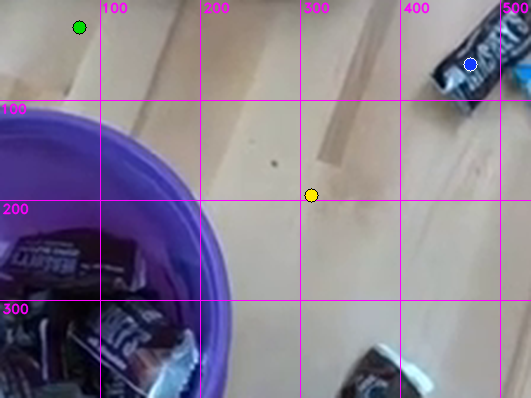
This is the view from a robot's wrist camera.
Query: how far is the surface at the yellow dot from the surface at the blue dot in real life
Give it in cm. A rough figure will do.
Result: approx 10 centimetres
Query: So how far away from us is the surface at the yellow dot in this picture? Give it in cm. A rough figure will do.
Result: It's 39 centimetres away.
